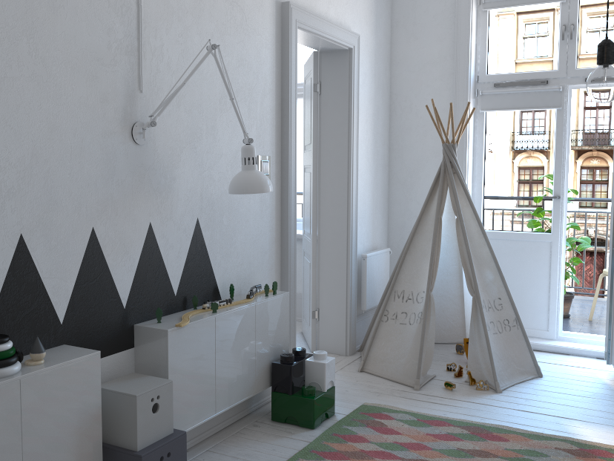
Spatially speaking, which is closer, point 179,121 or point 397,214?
point 179,121

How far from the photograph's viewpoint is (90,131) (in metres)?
2.42

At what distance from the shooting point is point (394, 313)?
416 centimetres

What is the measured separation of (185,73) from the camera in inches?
114

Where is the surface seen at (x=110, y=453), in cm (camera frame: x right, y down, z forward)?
(-71, 81, 238)

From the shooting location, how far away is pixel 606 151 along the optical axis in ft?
81.2

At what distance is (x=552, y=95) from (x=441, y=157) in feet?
2.88

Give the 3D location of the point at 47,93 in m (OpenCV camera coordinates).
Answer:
(-0.89, -0.47, 2.24)

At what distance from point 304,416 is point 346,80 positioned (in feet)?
7.30

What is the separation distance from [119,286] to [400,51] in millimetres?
3231

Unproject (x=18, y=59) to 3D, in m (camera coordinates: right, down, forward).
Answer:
(-0.94, -0.55, 2.13)

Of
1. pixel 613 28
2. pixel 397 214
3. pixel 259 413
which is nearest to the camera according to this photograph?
pixel 259 413

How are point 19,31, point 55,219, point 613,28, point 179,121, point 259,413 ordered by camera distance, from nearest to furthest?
point 19,31
point 55,219
point 179,121
point 259,413
point 613,28

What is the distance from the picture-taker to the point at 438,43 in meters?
4.86

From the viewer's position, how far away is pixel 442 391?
12.4 feet

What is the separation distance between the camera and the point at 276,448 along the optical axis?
9.79 feet

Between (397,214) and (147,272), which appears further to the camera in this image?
(397,214)

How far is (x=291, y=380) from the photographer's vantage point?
3.24m

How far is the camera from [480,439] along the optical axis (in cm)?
308

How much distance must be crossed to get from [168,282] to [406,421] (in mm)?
1398

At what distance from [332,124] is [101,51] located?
2.18 meters

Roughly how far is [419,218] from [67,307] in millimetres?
2461

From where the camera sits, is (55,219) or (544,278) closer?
(55,219)
